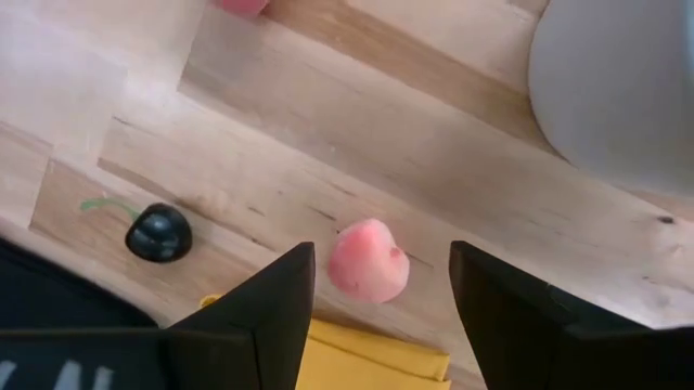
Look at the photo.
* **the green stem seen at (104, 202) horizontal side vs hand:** left
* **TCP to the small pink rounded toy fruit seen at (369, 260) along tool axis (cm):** 2.2
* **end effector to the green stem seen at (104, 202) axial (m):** 0.053
